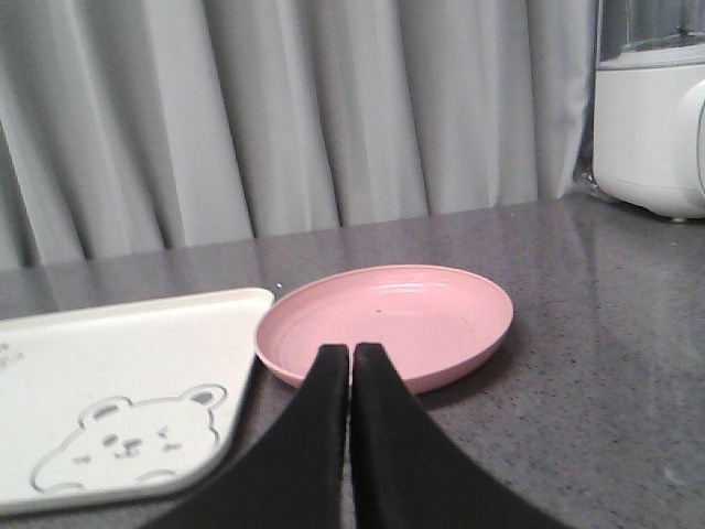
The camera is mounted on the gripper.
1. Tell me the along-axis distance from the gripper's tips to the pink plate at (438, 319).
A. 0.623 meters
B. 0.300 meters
B
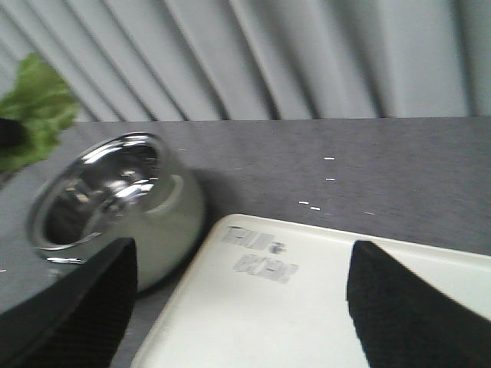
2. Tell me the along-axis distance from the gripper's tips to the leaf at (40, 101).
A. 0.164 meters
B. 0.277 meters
B
